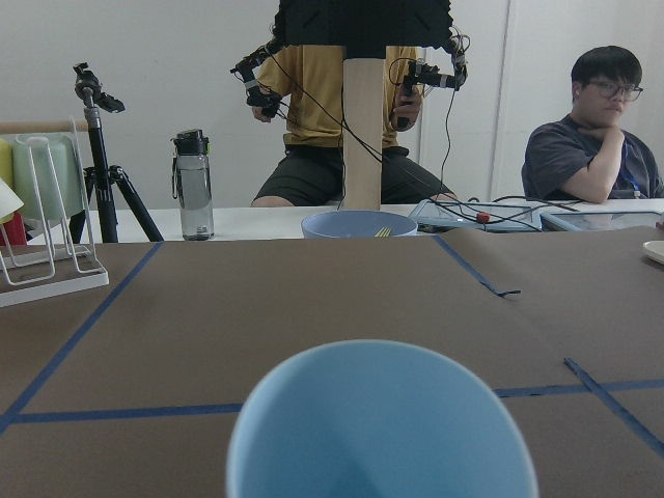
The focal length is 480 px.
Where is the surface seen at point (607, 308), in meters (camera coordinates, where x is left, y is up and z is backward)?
(-0.272, -0.056, -0.478)

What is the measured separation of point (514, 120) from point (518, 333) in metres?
2.483

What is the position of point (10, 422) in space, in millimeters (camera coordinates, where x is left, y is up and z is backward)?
(208, -111, -311)

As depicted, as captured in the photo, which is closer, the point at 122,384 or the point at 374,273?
the point at 122,384

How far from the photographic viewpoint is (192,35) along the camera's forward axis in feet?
7.569

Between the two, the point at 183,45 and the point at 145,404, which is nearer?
the point at 145,404

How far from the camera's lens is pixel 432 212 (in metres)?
1.189

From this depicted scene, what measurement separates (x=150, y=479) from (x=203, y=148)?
83.8cm

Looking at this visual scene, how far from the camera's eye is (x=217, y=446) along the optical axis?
291 mm

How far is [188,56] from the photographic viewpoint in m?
2.331

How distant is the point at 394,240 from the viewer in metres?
0.700

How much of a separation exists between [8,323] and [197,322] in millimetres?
175

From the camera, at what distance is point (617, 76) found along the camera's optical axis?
1.522m

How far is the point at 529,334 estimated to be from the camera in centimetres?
42.6

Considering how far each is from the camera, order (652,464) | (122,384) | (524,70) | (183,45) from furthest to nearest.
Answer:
(524,70), (183,45), (122,384), (652,464)

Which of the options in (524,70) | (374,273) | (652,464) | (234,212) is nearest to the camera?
(652,464)

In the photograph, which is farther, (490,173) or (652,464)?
(490,173)

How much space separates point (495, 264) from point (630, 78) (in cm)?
130.5

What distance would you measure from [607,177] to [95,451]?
150.7 centimetres

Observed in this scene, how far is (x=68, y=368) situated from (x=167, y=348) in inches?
2.90

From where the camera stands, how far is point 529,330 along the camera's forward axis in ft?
1.419

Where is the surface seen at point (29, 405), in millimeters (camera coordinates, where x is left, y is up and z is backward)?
(207, -105, -328)

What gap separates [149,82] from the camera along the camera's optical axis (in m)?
2.341
